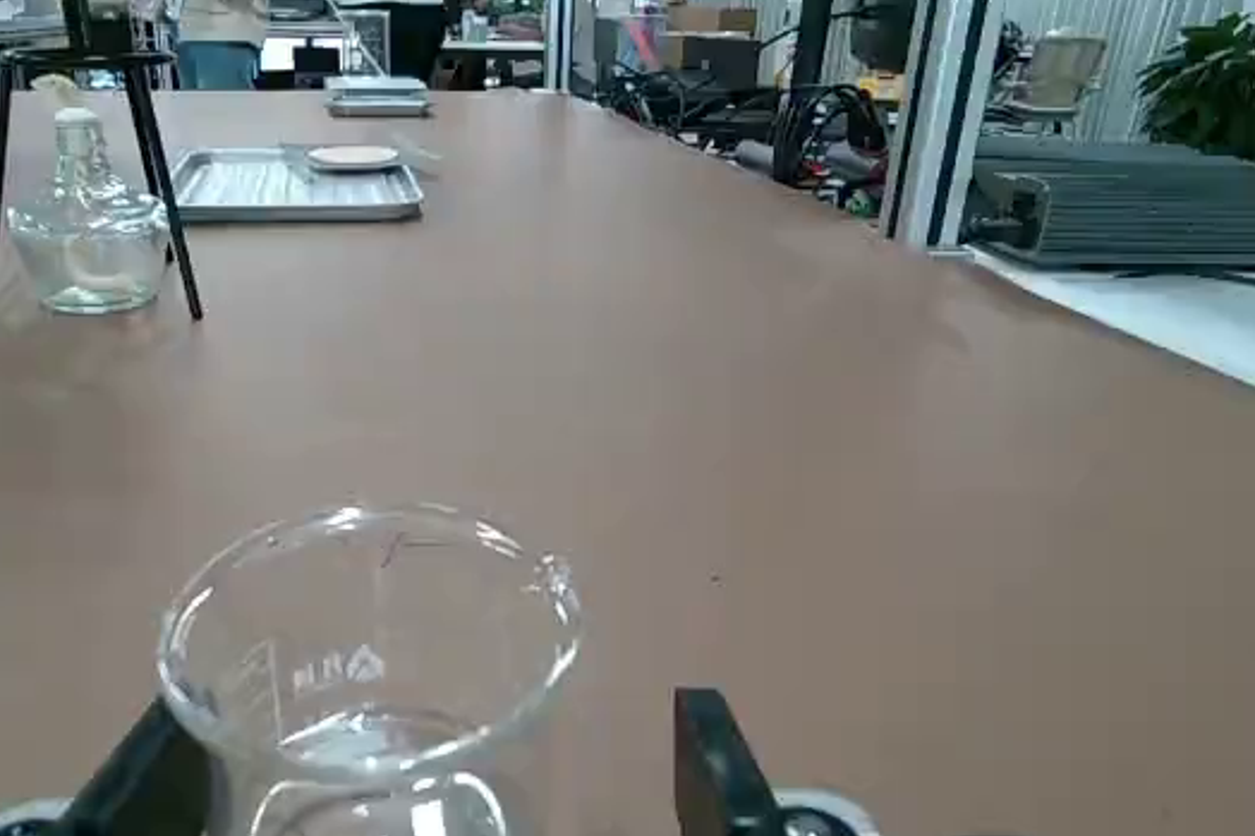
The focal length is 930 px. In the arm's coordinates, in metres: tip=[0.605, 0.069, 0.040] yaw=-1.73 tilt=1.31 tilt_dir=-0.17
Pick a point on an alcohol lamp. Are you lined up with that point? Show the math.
Alcohol lamp: pixel (89, 231)
Going straight down, the gripper lands at: (447, 795)
Offset right in the picture ≈ -0.193 m
Offset up in the picture ≈ 0.327 m
Picture right, in the arm's axes = (cos(yaw), sin(yaw)) = (cos(-1.73), sin(-1.73)) = (-0.159, -0.987)
Picture up, in the arm's axes = (-sin(yaw), cos(yaw)) = (0.987, -0.159)
Move = offset right * picture right + offset up * picture up = -0.193 * (-0.159, -0.987) + 0.327 * (0.987, -0.159) = (0.353, 0.138) m
Goal = tip + move = (0.605, 0.069) + (0.353, 0.138) = (0.958, 0.207) m
Length of the move = sqrt(0.353^2 + 0.138^2) = 0.379 m
Lined up (within 0.02 m)? 0.379 >= 0.02, so no
